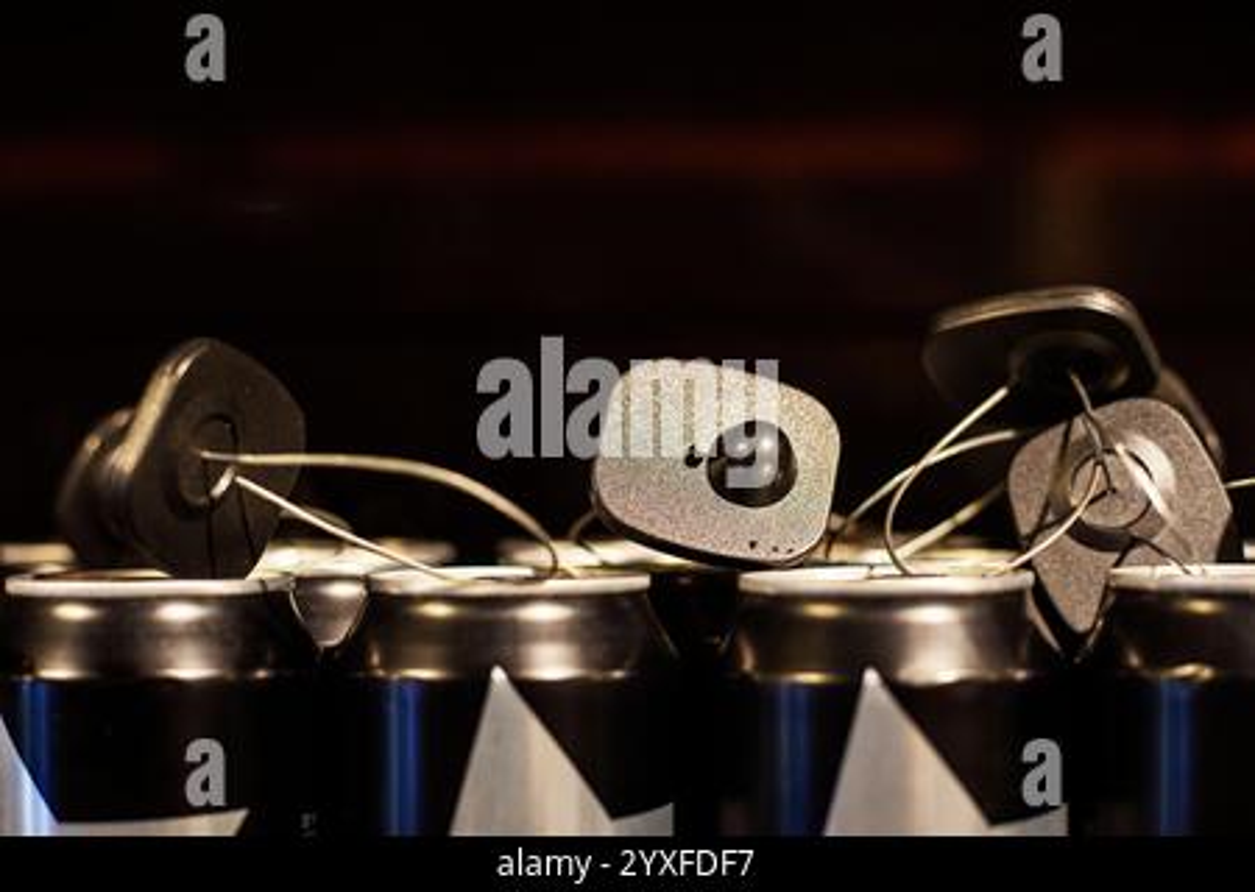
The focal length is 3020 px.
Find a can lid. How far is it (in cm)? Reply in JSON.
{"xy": [882, 581], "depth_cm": 56.2}
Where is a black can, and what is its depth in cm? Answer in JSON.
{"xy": [503, 709], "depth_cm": 55.7}
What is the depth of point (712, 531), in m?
0.597
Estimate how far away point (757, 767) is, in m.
0.561
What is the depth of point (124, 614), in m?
0.565
